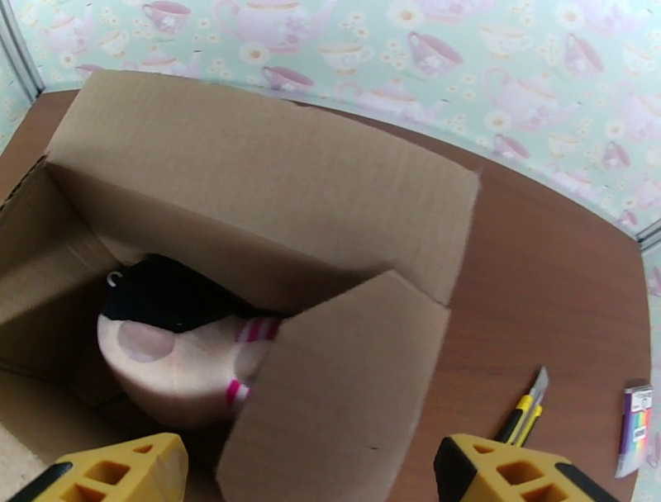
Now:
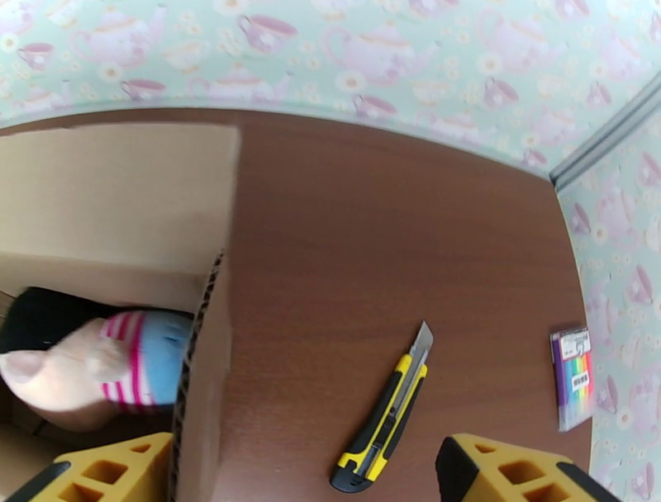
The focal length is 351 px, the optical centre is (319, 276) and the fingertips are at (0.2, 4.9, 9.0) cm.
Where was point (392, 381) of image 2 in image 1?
[513, 417]
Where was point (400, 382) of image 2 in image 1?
[521, 419]
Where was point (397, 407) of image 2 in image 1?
[515, 441]
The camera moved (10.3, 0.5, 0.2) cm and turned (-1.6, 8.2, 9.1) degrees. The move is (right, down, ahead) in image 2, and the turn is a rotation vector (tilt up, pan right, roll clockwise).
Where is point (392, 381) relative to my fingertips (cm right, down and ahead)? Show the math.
In image 1: (513, 417)
Lens distortion: too large to triangulate
Estimated depth ≈ 30.9 cm
Right of the camera ≈ 6.7 cm
Down from the camera ≈ 9.7 cm
From the fingertips = (right, down, depth) - fingertips = (6.7, 9.7, 30.9) - (0.2, 4.9, 9.0) = (6.5, 4.8, 21.9) cm
Between the fingers? no
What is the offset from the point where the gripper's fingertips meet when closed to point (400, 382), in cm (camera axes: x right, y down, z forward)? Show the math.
In image 1: (521, 419)
Lens distortion: too large to triangulate
Estimated depth ≈ 30.8 cm
Right of the camera ≈ 7.5 cm
Down from the camera ≈ 9.8 cm
From the fingertips = (right, down, depth) - fingertips = (7.5, 9.8, 30.8) - (0.2, 4.9, 9.0) = (7.3, 4.9, 21.8) cm
Between the fingers? no
